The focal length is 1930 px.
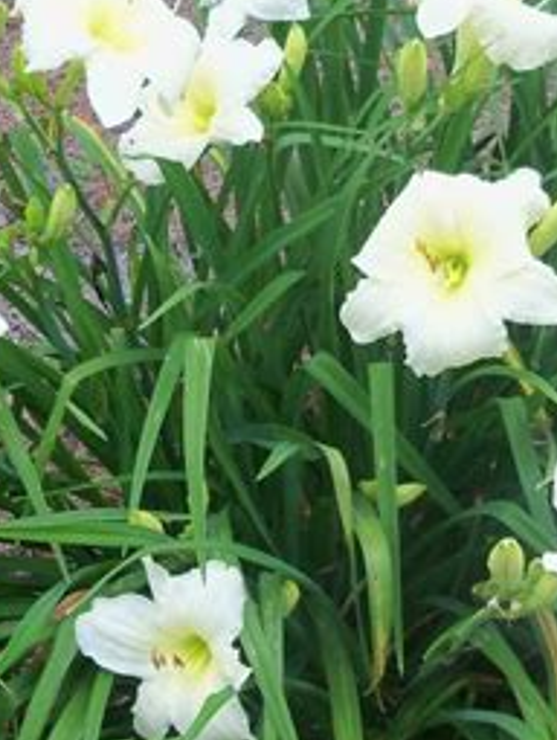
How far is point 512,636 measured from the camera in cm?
202

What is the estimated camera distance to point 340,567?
204cm

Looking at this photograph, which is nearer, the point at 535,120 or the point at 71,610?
the point at 71,610

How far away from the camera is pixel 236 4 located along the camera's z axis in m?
1.85

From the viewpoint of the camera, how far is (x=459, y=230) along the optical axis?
1.65 m

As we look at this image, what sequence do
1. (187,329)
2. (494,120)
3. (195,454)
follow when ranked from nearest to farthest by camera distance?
(195,454) < (187,329) < (494,120)

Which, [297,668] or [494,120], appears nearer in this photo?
[297,668]

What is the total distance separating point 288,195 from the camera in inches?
87.2

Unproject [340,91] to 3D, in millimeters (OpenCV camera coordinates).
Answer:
(72, -316, 2214)

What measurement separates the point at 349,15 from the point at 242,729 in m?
0.82

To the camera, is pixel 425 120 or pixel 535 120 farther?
pixel 535 120

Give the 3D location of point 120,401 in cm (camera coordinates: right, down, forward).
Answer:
(-16, 3, 203)

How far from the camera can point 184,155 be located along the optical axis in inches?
69.8

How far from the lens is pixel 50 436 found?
1851 mm

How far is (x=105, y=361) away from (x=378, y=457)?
0.99ft

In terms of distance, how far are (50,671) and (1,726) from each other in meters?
0.13

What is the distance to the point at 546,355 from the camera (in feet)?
6.64

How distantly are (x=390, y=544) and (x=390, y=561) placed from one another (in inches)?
0.6

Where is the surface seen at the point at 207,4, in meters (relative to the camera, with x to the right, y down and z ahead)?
(-0.07, -0.35, 1.90)

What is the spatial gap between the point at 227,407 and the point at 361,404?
0.19m

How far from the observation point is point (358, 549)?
2000 millimetres

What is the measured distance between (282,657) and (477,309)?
0.46m

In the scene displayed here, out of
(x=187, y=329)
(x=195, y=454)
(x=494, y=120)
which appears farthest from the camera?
(x=494, y=120)
